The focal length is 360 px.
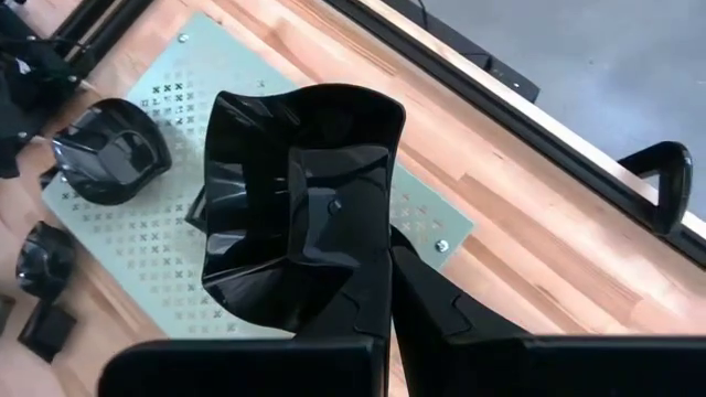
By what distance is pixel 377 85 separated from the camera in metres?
0.457

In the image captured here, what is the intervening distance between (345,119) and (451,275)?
1.069 ft

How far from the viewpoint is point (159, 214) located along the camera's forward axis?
1.008ft

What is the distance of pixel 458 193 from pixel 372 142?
12.51 inches

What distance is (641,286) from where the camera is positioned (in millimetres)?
374

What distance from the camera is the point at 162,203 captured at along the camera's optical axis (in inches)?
12.14

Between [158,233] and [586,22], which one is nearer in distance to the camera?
[158,233]

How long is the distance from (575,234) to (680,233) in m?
0.100

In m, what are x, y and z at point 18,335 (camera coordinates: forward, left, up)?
(0.463, 0.448, -0.180)

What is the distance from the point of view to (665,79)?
1.210 meters

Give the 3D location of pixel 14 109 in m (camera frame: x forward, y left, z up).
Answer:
(0.501, 0.490, 0.126)

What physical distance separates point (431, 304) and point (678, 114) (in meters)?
1.570

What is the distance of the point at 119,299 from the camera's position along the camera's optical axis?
0.467 meters

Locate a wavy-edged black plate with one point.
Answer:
(298, 204)

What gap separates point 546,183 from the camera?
40.5 centimetres

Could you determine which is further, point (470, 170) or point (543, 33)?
point (543, 33)

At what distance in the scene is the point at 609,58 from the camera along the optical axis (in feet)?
4.111

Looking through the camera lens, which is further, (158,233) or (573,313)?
(573,313)
